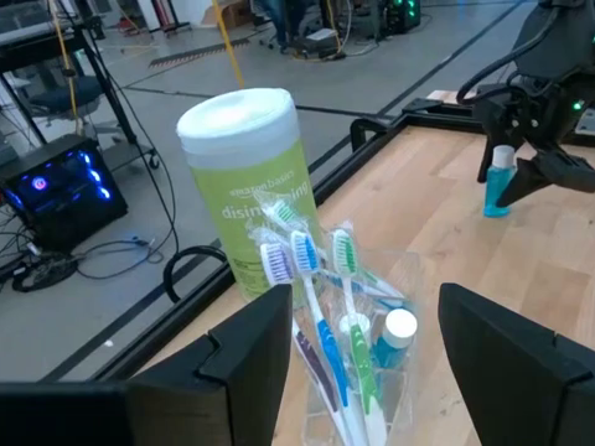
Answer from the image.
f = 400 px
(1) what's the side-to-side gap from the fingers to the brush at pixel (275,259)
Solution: About 4.4 centimetres to the left, I think.
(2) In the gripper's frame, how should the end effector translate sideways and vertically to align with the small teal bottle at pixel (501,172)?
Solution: Shift 19.4 centimetres to the right and 4.5 centimetres down.
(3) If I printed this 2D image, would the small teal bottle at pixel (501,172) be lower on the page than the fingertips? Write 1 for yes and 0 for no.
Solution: 0.
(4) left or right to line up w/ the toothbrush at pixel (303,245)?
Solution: Left, that's it.
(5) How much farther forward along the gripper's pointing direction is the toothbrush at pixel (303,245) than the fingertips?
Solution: Roughly 15.3 centimetres ahead of the tips.
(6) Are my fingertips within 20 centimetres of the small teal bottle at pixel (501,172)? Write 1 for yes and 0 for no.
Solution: 0
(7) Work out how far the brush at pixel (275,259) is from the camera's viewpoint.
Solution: Roughly 26.7 centimetres from the viewpoint.
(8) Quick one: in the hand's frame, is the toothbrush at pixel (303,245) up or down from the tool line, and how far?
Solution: For the arm to point straight at the toothbrush at pixel (303,245), its up/down shift in the end effector's frame is 4.9 centimetres down.
